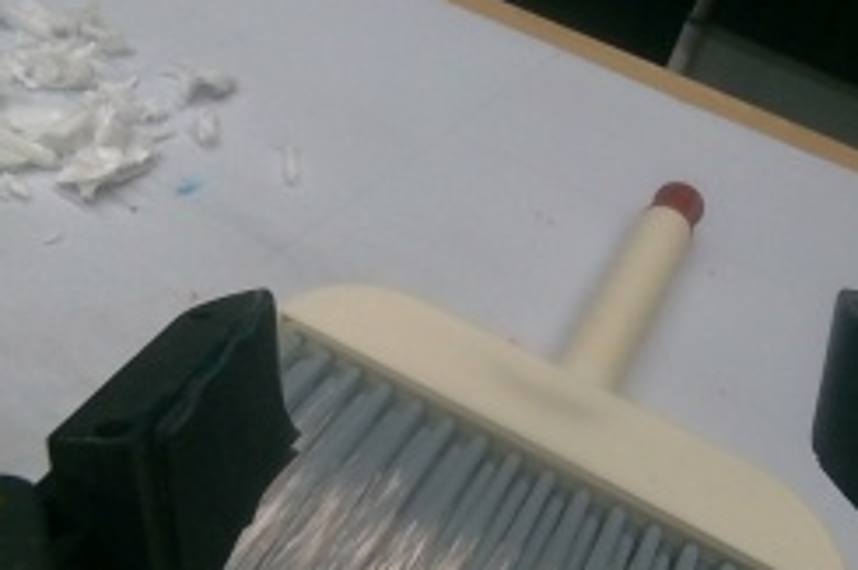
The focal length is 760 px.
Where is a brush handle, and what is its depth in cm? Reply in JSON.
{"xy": [621, 309], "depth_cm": 26.7}
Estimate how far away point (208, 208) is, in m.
0.268
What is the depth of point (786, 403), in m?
0.267
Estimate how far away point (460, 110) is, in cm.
37.3
